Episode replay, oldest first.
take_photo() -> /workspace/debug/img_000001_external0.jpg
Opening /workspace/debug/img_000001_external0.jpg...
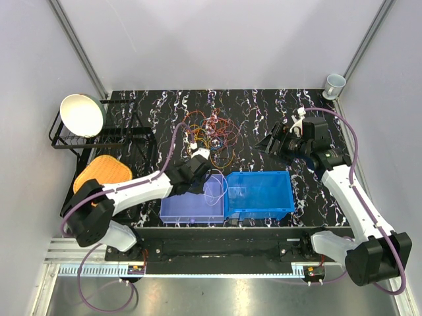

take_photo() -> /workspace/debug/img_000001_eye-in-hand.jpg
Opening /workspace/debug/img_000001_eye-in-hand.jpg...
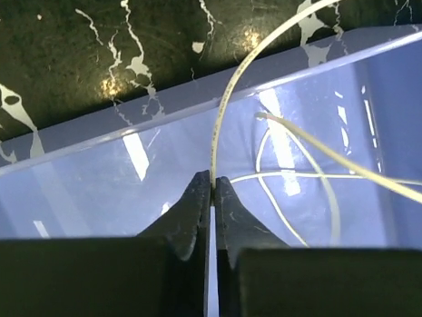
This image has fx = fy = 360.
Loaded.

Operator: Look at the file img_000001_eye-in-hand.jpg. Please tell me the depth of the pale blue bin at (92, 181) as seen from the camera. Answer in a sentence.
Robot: It's 0.187 m away.
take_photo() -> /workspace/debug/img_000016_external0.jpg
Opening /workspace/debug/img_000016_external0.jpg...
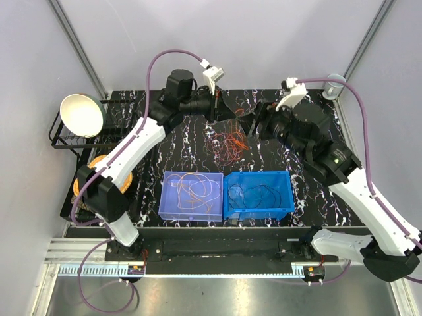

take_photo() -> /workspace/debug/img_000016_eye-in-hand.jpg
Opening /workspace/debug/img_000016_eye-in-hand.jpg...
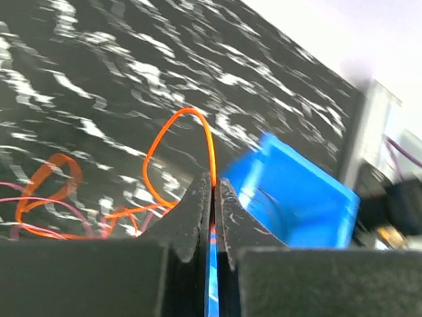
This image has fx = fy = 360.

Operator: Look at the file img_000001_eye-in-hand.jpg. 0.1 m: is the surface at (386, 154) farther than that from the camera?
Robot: Yes.
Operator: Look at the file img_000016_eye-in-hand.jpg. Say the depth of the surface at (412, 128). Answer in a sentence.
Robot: It's 0.754 m away.
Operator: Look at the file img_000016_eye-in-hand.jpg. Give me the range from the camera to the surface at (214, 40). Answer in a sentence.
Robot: It's roughly 0.599 m from the lens.
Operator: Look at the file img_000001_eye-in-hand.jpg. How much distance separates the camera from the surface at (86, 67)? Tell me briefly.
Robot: 0.173 m from the camera.
